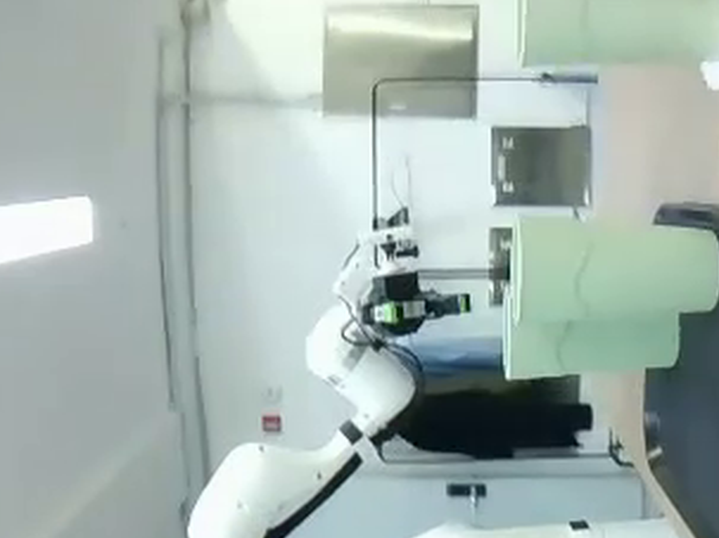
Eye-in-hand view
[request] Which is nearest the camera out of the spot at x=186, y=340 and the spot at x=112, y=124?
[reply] spot at x=112, y=124
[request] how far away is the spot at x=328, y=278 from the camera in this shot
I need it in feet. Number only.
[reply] 14.6
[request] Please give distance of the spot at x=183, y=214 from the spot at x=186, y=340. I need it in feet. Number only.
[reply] 2.2
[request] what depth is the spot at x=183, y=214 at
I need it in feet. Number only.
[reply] 14.7
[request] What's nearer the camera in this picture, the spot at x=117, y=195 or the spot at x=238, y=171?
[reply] spot at x=117, y=195
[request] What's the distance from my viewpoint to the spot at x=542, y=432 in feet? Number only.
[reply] 14.1
